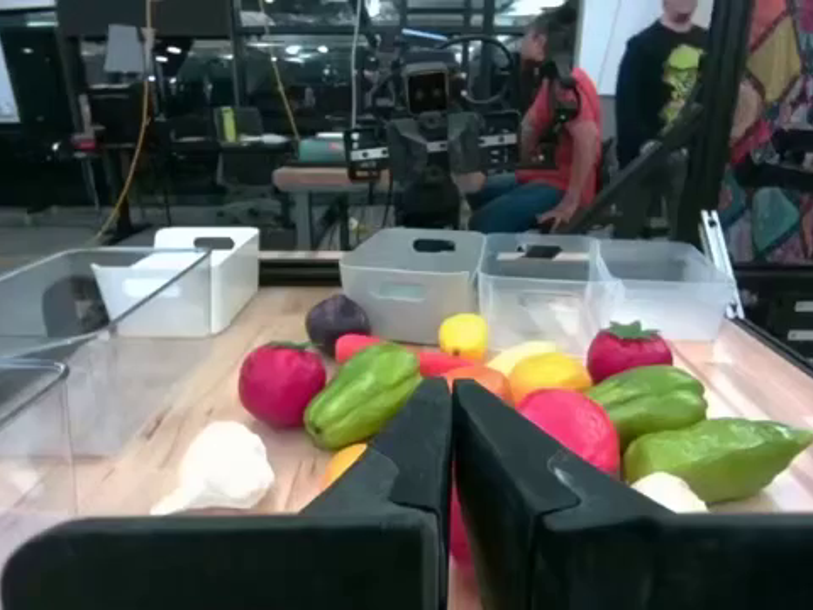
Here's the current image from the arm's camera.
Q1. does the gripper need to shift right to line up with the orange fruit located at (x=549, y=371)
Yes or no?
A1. Yes

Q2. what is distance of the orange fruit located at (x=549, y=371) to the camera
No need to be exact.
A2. 42 cm

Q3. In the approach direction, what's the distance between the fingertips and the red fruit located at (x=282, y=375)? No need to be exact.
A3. 27 cm

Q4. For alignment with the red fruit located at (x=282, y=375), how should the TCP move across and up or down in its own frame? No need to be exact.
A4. Left by 10 cm / down by 13 cm

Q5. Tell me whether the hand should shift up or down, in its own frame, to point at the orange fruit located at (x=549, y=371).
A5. Down

